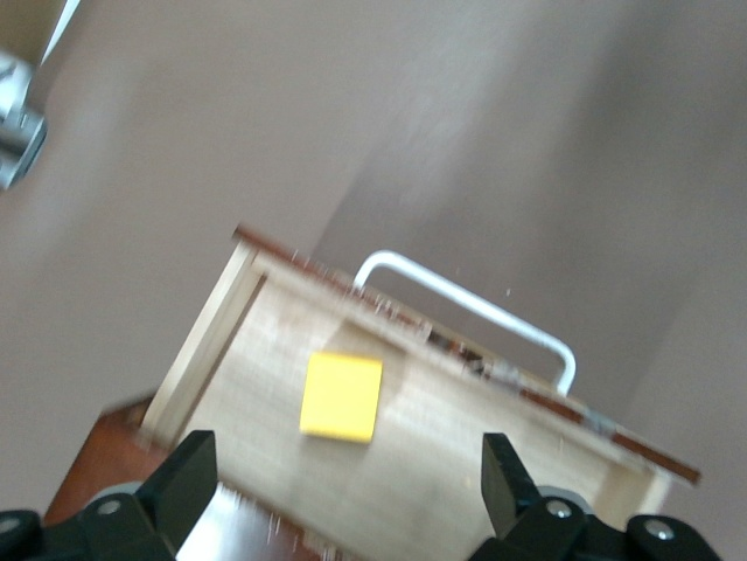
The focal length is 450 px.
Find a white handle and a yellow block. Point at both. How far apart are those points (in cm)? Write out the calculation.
White handle: pixel (452, 292), depth ≈ 46.4 cm
Yellow block: pixel (341, 394), depth ≈ 29.9 cm
Offset in the image plane ≈ 11.9 cm
Depth offset = 46.4 - 29.9 = 16.5 cm
Straight-line distance = √(offset in the image plane² + depth offset²) = √(11.9² + 16.5²) = 20.3 cm
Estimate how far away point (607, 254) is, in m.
0.46
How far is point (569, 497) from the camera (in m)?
0.11
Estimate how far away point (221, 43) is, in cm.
48.6
